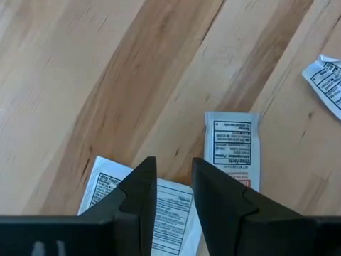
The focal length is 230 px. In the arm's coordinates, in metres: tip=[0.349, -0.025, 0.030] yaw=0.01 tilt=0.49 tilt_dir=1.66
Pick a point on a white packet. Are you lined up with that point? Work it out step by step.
White packet: at (172, 214)
Where the gripper would land: (175, 168)
Gap right in the picture ≈ -0.002 m
Gap up in the picture ≈ -0.026 m
Picture right, in the arm's axes = (cos(yaw), sin(yaw)) = (cos(0.01), sin(0.01)) = (1.000, 0.010)
Picture up, in the arm's axes = (-sin(yaw), cos(yaw)) = (-0.010, 1.000)
Move = gap right × picture right + gap up × picture up = -0.002 × (1.000, 0.010) + (-0.026) × (-0.010, 1.000) = (-0.002, -0.026) m
Target = tip + move = (0.349, -0.025) + (-0.002, -0.026) = (0.347, -0.051) m
Distance to move = √((-0.002)² + (-0.026)²) = 0.026 m
Lined up (within 0.02 m)? 0.026 ≥ 0.02, so no
